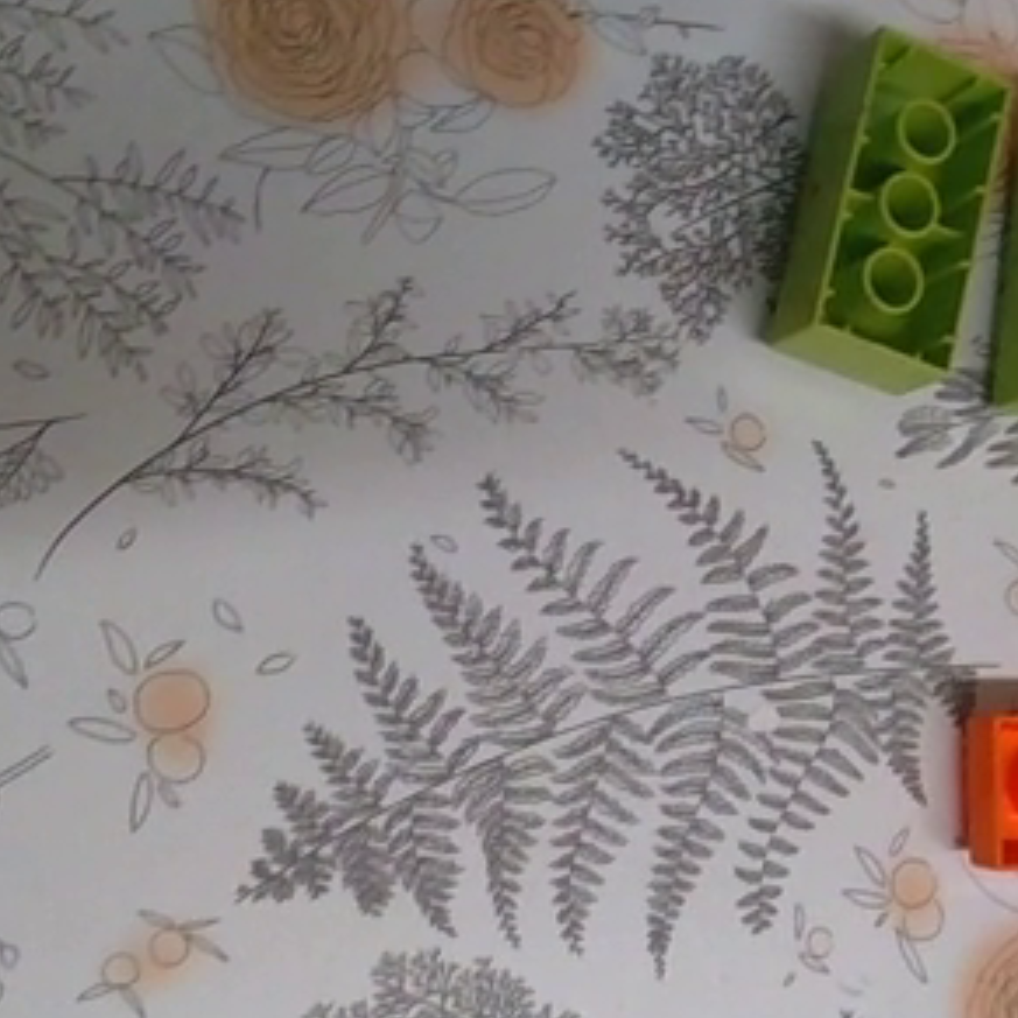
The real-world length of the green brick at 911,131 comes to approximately 6.7cm.
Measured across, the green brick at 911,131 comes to 3.6cm.
